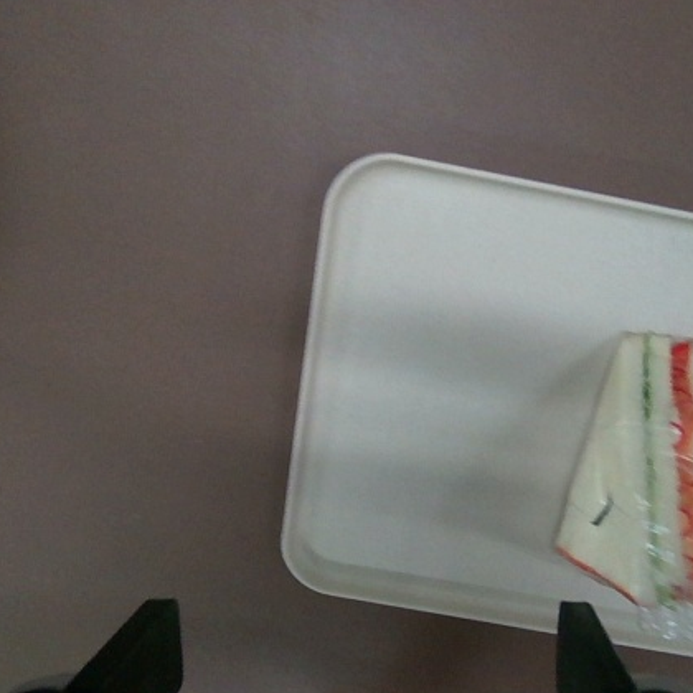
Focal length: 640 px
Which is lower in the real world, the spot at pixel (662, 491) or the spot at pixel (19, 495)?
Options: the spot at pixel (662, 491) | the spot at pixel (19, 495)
the spot at pixel (19, 495)

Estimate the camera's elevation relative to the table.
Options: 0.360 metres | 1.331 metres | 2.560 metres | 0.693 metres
0.360 metres

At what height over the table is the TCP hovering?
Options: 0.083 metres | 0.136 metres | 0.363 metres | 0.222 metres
0.222 metres

